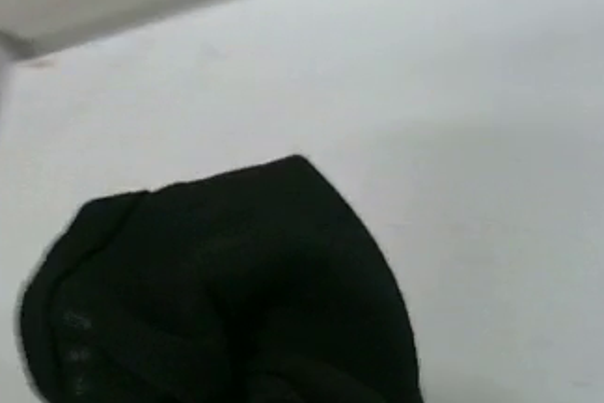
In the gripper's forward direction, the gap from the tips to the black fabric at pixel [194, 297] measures 0.01 m.
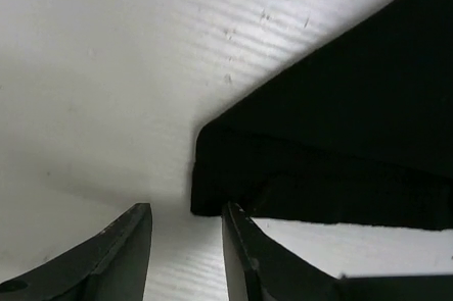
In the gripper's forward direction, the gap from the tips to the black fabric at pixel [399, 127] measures 0.03 m.
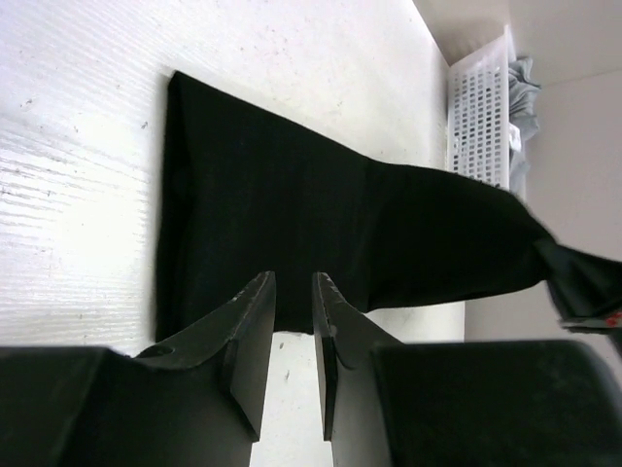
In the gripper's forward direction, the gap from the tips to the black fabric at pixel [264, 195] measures 0.12 m.
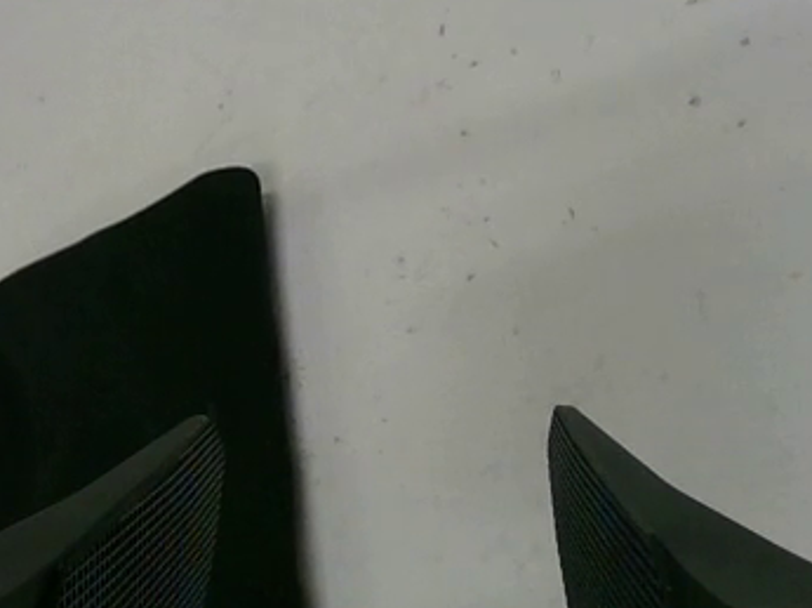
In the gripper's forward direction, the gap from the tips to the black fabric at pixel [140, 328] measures 0.14 m.
